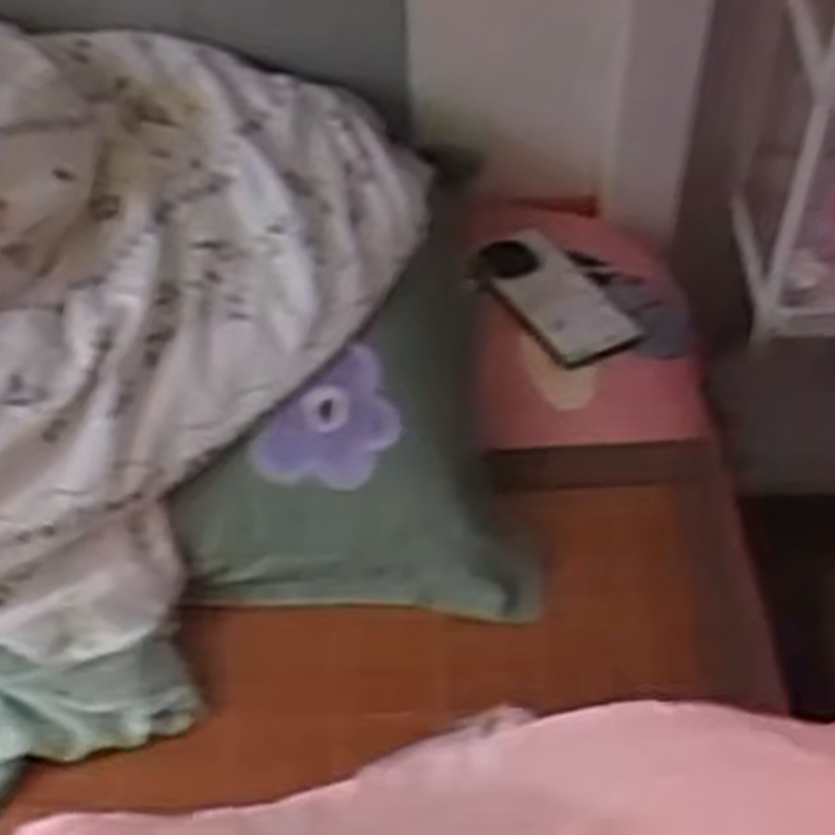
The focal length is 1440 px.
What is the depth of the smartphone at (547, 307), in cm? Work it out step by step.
Edge pixels: (495, 239), (609, 355)
Physical size across the line of sight ~ 13.2 cm
Apparent size = sqrt((609 - 495)**2 + (355 - 239)**2) = 163 px
Distance from the camera = focal length * physical size / apparent size = 1440 * 13.2 / 163 = 116.6 cm
